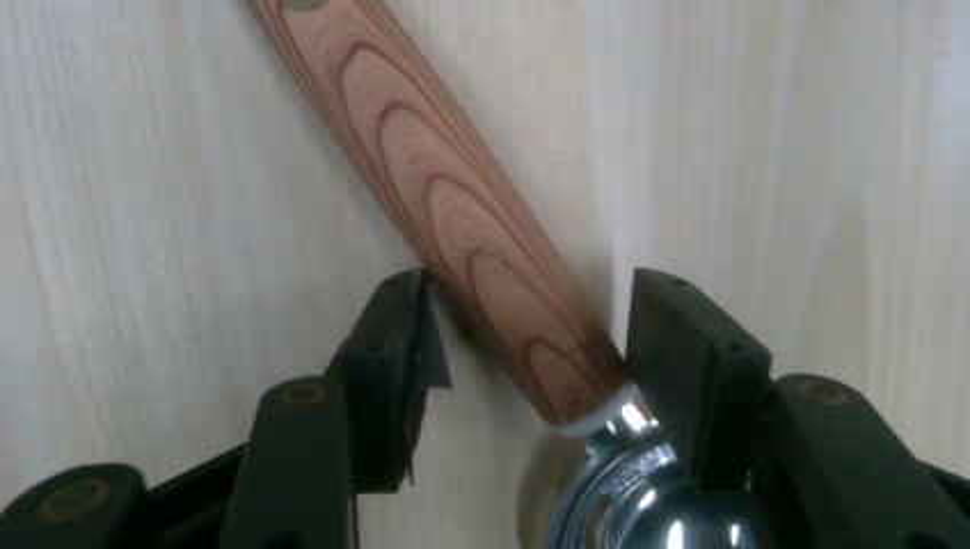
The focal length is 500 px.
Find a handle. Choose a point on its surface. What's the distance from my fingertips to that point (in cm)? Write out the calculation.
Where the fingertips would meet: pixel (523, 312), depth ≈ 11.2 cm
Handle: pixel (401, 131), depth ≈ 9.1 cm
Forward = object depth − fingertip depth = 9.1 − 11.2 = -2.1 cm
Right of the fingertips ≈ -2.4 cm
Down from the fingertips ≈ -3.5 cm
Total distance = √(forward² + right² + down²) = √((-2.1)² + (-2.4)² + (-3.5)²) = 4.7 cm
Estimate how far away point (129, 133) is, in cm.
9.7
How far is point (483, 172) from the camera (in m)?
0.096
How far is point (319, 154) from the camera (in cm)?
10.3
